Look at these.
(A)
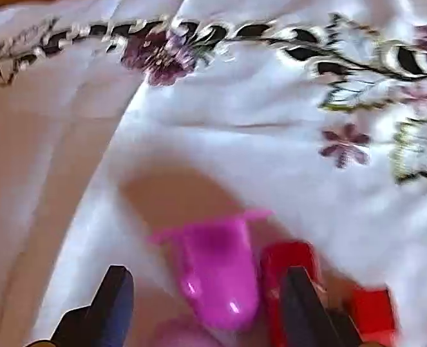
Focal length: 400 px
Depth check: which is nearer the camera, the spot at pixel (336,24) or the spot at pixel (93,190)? spot at pixel (93,190)
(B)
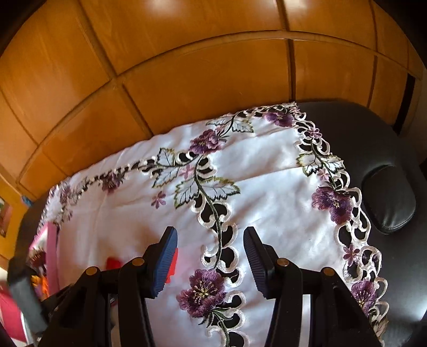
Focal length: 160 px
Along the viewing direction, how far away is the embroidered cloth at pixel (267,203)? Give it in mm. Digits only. 195
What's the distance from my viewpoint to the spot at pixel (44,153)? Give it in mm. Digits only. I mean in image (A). 233
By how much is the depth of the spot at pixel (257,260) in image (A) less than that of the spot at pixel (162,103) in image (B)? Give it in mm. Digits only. 152
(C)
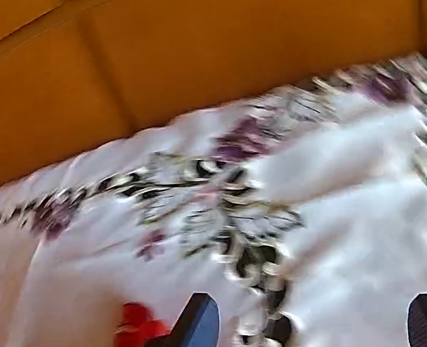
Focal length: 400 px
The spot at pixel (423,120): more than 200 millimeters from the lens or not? yes
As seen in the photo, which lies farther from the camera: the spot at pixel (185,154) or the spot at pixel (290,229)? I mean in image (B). spot at pixel (185,154)
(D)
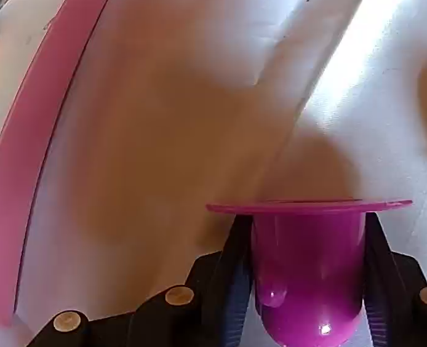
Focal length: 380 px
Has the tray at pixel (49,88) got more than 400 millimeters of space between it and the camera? no
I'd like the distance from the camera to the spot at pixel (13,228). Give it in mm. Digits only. 144
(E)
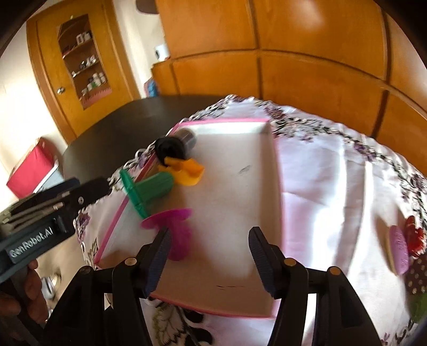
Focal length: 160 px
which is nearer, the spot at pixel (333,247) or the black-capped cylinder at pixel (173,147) spot at pixel (333,247)
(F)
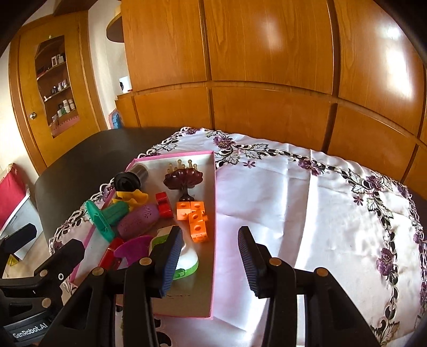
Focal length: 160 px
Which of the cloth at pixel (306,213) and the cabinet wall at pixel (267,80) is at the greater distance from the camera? cabinet wall
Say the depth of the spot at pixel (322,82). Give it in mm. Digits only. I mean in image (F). 297
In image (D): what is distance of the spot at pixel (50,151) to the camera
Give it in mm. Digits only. 173
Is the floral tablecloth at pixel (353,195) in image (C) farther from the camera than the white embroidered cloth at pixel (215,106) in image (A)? yes
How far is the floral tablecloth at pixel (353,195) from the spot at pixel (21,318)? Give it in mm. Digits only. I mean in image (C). 295
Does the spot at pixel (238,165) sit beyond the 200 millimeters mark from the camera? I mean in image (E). yes
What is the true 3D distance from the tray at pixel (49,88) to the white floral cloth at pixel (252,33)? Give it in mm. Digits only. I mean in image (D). 103
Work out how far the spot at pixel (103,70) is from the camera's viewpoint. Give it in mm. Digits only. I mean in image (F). 1122
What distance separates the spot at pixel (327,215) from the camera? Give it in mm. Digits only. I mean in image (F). 228
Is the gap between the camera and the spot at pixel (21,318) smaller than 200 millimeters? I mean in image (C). no
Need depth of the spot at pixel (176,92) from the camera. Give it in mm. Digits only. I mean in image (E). 649
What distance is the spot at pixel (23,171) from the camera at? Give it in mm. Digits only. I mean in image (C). 539
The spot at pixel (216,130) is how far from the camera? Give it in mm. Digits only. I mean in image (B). 296
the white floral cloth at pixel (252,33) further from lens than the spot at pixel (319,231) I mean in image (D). yes
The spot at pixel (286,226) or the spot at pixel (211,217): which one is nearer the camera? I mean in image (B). spot at pixel (286,226)
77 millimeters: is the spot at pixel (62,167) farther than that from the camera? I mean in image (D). yes
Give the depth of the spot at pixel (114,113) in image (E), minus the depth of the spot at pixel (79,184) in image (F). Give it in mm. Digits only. 319
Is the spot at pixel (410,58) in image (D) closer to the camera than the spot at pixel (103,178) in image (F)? yes
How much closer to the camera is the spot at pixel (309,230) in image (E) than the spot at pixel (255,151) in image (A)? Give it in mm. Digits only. 56
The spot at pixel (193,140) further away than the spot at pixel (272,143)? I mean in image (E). yes
